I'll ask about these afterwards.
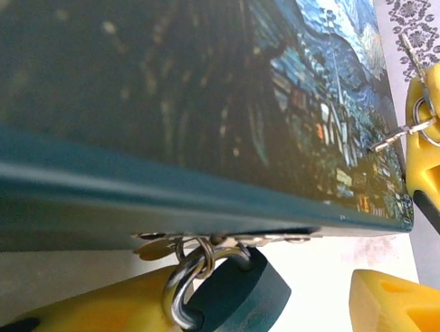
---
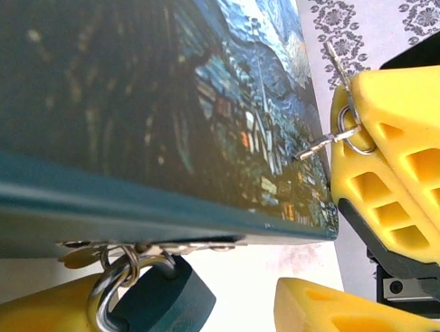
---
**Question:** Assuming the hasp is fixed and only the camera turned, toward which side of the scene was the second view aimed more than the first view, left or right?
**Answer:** right

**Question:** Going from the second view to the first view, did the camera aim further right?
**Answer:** no

